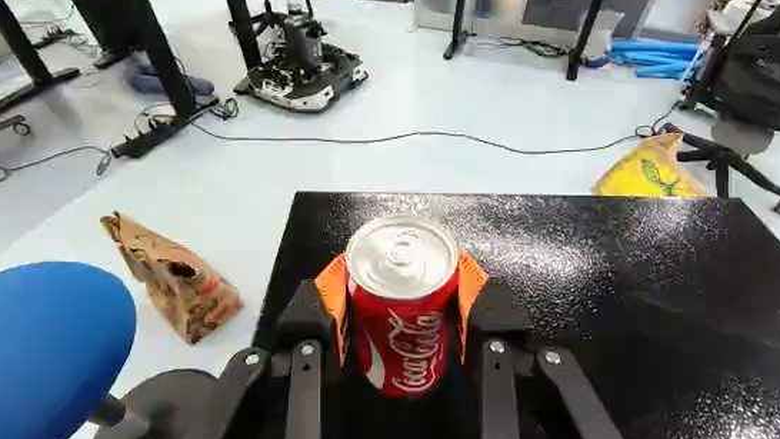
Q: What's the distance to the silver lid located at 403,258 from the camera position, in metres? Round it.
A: 0.17 m from the camera.
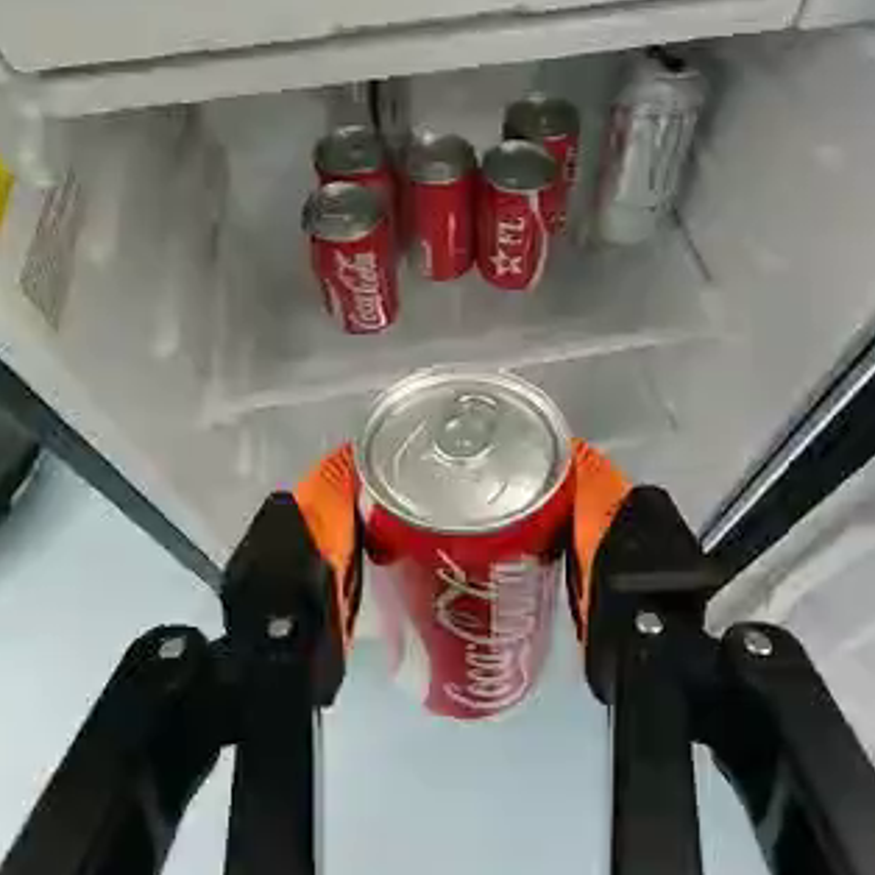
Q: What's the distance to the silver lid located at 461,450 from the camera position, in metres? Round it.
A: 0.17 m from the camera.
